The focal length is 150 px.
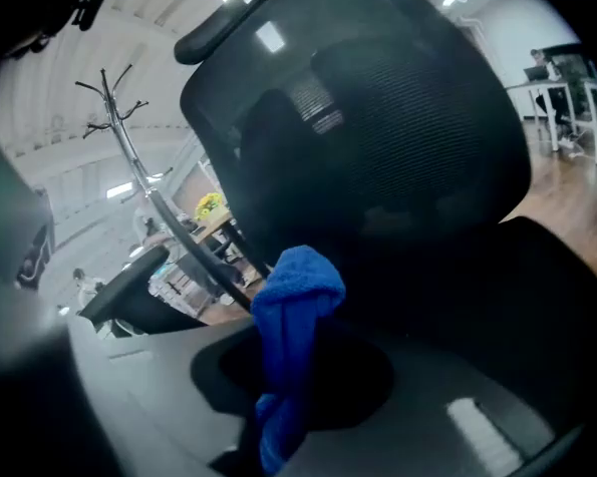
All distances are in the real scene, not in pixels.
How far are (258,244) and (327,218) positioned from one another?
0.457ft

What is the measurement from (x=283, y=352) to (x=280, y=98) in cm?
25.9

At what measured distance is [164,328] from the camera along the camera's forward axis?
165 mm

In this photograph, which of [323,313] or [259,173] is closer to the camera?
[323,313]

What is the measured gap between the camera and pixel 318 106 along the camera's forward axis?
141mm

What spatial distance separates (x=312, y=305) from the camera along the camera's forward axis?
0.08 metres

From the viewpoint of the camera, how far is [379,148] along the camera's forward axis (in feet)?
0.45

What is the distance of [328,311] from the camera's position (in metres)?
0.09

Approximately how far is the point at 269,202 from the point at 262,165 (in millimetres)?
55

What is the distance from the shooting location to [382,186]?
0.504ft

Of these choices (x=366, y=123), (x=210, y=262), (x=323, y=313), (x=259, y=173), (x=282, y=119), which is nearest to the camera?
(x=323, y=313)

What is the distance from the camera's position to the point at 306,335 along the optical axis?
3.04 inches

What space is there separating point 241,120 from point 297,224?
0.19 m

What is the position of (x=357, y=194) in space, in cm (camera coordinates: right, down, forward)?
(7.0, -5.2, 16.9)

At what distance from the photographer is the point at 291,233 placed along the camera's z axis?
0.23 metres

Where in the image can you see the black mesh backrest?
(374,114)

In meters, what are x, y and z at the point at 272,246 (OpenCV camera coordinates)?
(-0.046, 0.013, 0.263)

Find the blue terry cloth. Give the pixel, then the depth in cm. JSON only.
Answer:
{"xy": [291, 315], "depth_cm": 7.9}

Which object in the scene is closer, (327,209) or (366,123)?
(366,123)
